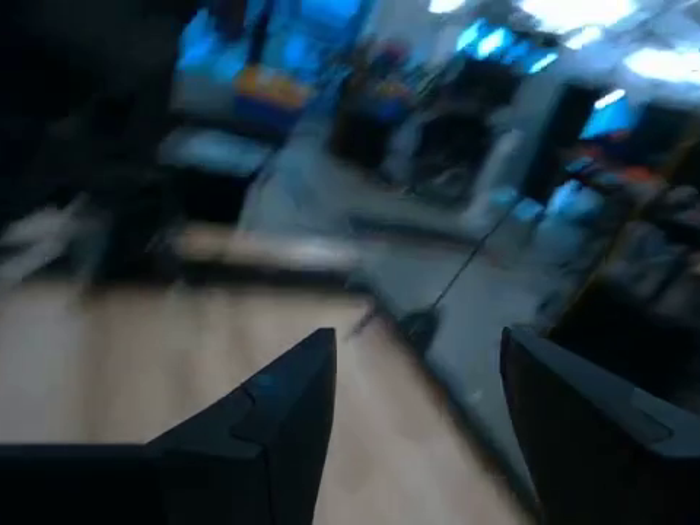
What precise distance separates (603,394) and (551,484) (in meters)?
0.021

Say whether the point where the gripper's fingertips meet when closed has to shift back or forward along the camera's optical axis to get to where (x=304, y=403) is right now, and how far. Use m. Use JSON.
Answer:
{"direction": "back", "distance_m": 0.033}

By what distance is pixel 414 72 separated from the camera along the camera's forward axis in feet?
15.219

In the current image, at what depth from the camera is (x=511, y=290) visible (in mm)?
3324

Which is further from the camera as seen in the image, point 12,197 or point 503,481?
point 503,481

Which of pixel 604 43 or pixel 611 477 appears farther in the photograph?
pixel 604 43

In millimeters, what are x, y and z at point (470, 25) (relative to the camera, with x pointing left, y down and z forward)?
(-1154, -2264, 4456)

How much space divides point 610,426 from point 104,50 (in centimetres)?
23.7

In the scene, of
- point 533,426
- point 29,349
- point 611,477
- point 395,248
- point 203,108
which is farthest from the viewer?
point 395,248

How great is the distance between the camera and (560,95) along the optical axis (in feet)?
14.144

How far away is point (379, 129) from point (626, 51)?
7.784 feet

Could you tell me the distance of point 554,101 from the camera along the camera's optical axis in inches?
170.57

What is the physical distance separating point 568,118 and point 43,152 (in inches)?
190.05

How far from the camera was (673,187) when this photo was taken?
2.372m

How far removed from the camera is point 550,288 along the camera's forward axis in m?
3.597

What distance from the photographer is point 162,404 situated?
0.467m

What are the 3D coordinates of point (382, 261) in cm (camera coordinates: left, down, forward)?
(-21.5, -0.5, 302.4)

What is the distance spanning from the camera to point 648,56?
161.46 inches

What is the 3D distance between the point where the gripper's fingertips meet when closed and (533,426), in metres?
0.031

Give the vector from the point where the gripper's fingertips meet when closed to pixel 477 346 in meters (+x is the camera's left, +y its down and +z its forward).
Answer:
(-0.667, 0.428, 2.383)

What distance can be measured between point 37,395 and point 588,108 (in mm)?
4819

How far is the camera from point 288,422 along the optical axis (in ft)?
0.218

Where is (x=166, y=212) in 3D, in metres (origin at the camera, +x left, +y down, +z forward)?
(0.241, -0.067, 0.640)

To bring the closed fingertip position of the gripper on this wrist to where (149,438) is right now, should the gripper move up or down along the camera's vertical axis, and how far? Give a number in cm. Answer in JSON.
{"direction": "down", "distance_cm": 13.8}

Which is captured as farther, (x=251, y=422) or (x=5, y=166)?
(x=5, y=166)

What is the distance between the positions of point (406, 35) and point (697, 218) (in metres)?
3.180

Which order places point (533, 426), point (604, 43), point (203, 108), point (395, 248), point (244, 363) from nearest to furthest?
point (533, 426), point (244, 363), point (203, 108), point (395, 248), point (604, 43)
